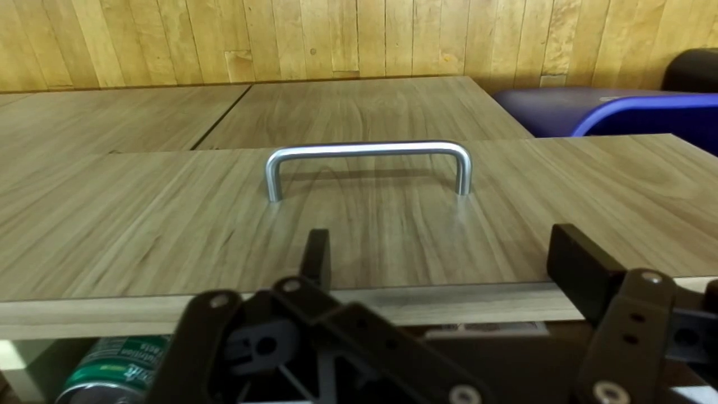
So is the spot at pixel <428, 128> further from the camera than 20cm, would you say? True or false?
True.

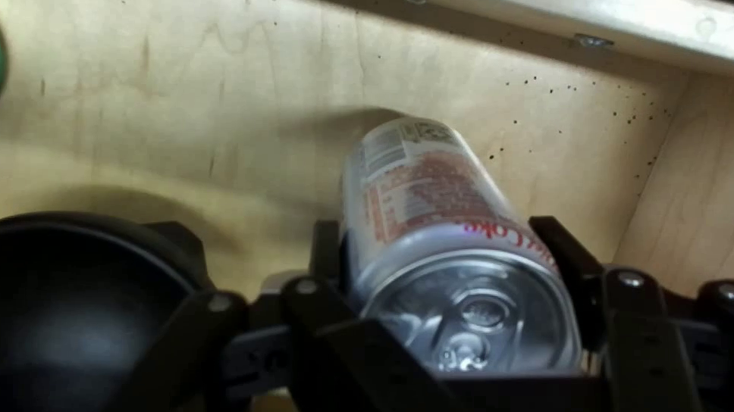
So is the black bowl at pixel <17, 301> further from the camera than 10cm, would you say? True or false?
True.

